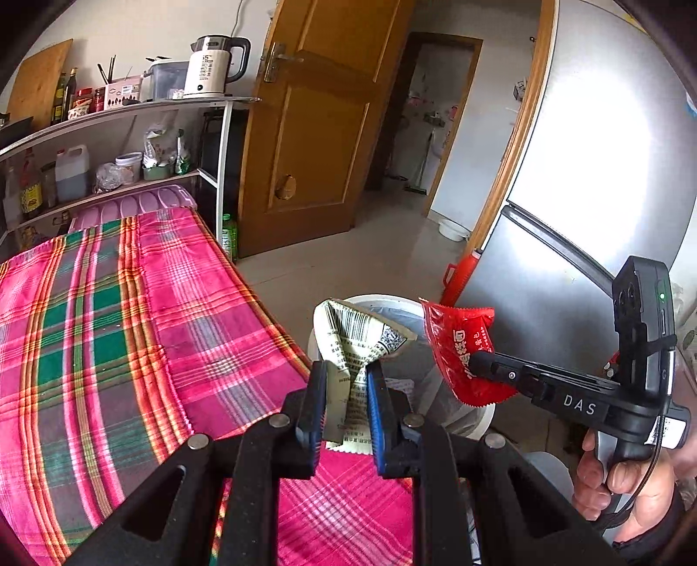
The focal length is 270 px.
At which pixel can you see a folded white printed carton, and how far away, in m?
(355,344), 0.118 m

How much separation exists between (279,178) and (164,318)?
1051 millimetres

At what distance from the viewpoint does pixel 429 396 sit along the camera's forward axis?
0.393m

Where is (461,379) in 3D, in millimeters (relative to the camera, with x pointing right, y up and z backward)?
(83, -57, -173)

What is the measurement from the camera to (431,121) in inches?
114.08

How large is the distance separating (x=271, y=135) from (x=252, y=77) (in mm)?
282

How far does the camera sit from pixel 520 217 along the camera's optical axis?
53.6cm

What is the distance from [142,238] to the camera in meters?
0.295

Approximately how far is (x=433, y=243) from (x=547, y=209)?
1.561 meters

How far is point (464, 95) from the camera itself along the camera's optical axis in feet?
5.571

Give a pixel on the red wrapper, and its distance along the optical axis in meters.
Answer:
(458, 348), 0.190 meters

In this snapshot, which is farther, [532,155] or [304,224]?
[304,224]

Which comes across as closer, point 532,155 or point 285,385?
point 285,385

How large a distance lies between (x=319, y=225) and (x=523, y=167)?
1145 millimetres

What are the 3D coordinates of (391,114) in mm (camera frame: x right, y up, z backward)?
(508, 1990, -2352)

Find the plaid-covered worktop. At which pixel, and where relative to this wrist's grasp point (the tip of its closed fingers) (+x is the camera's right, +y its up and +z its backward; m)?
(131,305), offset (-0.216, 0.029, -0.078)

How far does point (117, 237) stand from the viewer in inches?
11.22

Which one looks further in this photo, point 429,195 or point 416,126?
point 416,126

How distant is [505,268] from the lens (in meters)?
0.603

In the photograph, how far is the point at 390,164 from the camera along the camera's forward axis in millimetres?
2901
